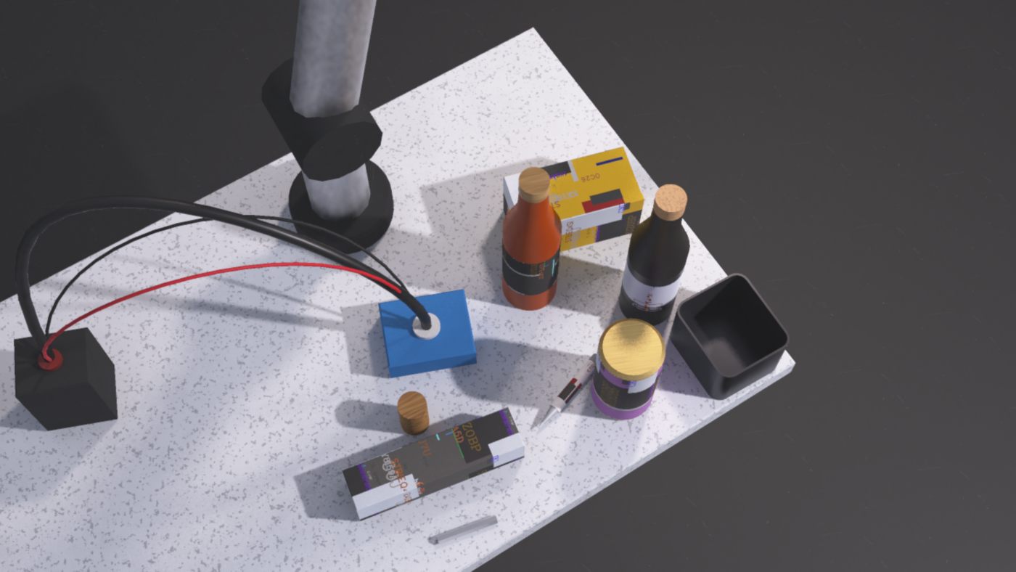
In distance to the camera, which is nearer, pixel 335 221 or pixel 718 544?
pixel 335 221

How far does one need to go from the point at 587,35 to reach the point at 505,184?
3.603ft

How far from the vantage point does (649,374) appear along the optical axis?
1.26m

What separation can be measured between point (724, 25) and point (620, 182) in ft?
3.76

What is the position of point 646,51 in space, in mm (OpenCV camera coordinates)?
(258, -436, 2416)

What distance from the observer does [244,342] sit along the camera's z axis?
55.08 inches

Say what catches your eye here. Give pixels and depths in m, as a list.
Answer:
- bin [728, 336]: 1.402 m

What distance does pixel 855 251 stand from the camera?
7.343ft

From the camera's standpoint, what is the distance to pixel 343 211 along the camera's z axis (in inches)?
55.24

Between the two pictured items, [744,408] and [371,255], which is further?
[744,408]

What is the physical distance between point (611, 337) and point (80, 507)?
0.57 meters

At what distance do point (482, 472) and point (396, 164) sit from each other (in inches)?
15.11

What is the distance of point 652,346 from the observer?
126.7 cm

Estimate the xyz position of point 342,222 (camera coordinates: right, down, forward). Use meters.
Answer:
(-0.181, -0.070, 1.423)

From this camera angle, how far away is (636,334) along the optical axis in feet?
4.17

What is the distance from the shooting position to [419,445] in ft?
4.29

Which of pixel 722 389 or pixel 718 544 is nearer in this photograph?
pixel 722 389

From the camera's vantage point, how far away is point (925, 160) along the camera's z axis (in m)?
2.32
